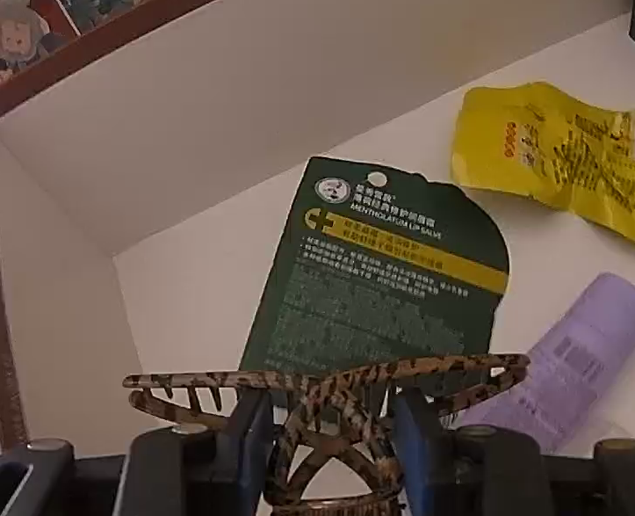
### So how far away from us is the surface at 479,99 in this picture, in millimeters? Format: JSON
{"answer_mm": 286}

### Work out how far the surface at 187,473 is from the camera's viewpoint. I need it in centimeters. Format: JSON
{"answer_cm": 10}

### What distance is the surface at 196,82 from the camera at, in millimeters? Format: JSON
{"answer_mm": 248}

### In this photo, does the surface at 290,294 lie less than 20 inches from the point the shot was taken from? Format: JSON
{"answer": true}

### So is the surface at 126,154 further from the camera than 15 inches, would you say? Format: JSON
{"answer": false}

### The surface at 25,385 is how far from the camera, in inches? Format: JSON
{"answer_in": 7}

